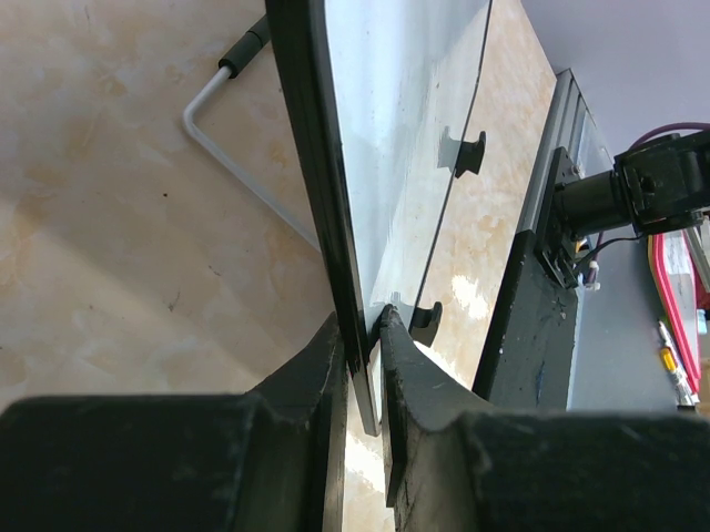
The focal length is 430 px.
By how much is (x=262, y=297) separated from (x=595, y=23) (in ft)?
2.178

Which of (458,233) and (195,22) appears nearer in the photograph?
(195,22)

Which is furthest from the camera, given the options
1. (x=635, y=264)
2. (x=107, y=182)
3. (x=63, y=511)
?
(x=635, y=264)

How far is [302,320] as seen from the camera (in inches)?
8.35

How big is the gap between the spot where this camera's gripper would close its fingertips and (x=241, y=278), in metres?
0.071

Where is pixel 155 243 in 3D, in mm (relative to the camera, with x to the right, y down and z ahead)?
(-80, -9, 168)

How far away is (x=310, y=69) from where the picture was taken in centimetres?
6.1

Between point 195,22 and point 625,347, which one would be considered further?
point 625,347

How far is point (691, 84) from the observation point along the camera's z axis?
2.048 feet

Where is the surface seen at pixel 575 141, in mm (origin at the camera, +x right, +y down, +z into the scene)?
(303, -178, 608)

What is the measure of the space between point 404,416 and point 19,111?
16.2 cm

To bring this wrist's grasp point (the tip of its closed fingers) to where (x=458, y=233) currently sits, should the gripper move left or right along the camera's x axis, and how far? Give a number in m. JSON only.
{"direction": "right", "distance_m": 0.075}

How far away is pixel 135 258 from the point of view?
0.532ft

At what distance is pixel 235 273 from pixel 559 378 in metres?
0.336

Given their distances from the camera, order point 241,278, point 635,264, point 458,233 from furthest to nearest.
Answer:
point 635,264 > point 458,233 > point 241,278

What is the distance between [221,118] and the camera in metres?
0.201

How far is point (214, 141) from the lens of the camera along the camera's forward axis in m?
0.196

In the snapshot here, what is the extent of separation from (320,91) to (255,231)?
14.6 cm

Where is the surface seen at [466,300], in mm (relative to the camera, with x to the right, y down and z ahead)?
(79, 26, 325)

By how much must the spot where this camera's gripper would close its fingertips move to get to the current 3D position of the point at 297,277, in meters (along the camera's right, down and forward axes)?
(-0.032, -0.014, 0.066)

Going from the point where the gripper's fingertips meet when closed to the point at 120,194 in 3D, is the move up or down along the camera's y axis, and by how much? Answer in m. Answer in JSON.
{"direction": "up", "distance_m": 0.046}

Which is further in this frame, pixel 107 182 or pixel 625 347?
pixel 625 347

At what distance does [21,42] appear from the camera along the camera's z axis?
149mm

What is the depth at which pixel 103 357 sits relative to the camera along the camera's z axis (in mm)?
148

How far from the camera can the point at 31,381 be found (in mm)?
133

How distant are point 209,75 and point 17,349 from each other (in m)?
0.138

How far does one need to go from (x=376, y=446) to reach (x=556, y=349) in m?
0.254
